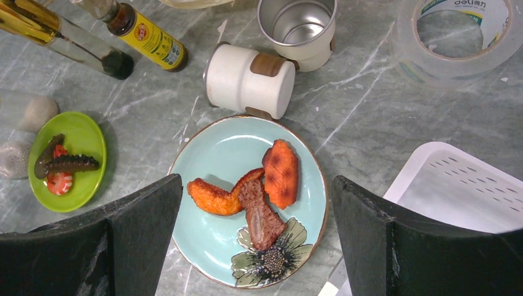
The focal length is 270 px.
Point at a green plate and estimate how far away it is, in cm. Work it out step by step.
Location: (71, 123)
Edge pixels: (67, 112), (67, 211)
Span in the image = 211 - 112 = 99 px
Real span ≈ 15.0 cm
Distance from the camera = focal length · real span / span in the image = 270 · 15.0 / 99 = 40.9 cm
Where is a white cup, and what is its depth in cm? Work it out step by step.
Location: (247, 75)
Edge pixels: (239, 111), (256, 51)
Span in the image = √((256 - 239)² + (111 - 51)²) = 62 px
Real span ≈ 6.8 cm
Distance from the camera = focal length · real span / span in the image = 270 · 6.8 / 62 = 29.6 cm
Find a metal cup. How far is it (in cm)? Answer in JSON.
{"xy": [296, 21], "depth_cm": 31.9}
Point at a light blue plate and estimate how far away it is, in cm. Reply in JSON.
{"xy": [224, 151], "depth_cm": 33.6}
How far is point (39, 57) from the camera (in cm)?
46.8
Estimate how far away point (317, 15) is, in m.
0.308
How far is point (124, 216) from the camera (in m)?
0.091
